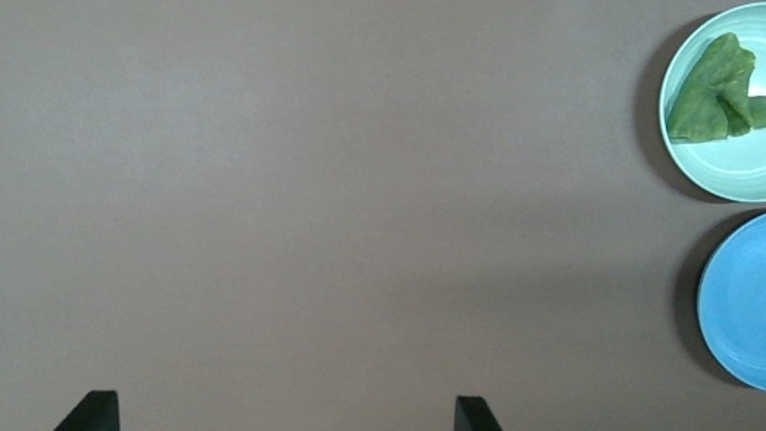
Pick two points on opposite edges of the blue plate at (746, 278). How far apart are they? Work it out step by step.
Physical size ≈ 16.2 cm
Edges: (743, 225), (743, 380)
Apparent size = 380 − 225 = 155 px
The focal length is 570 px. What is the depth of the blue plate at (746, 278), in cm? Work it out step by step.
Distance = focal length × physical size / apparent size = 570 × 16.2 / 155 = 59.6 cm
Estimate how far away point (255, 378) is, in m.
0.62
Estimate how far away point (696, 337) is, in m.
0.61
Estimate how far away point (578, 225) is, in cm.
60.2
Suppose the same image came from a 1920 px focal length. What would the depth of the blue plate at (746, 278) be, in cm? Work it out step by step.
Distance = focal length × physical size / apparent size = 1920 × 16.2 / 155 = 200.7 cm
